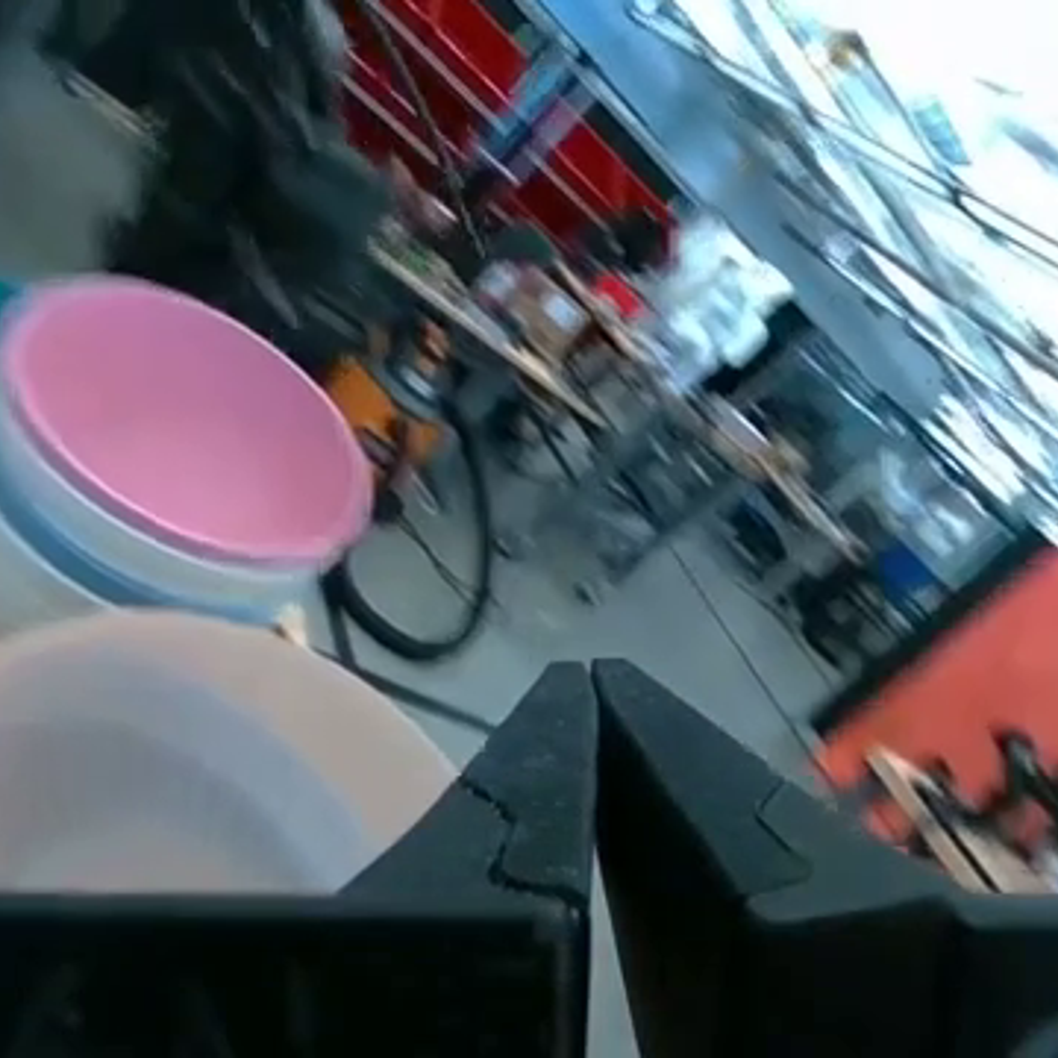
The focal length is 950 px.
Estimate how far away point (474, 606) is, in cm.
311.4
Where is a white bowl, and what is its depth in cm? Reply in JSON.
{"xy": [213, 583], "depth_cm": 34.1}
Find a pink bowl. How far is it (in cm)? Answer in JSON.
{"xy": [186, 427], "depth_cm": 43.0}
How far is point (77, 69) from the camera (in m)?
4.089
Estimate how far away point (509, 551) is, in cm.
398.8
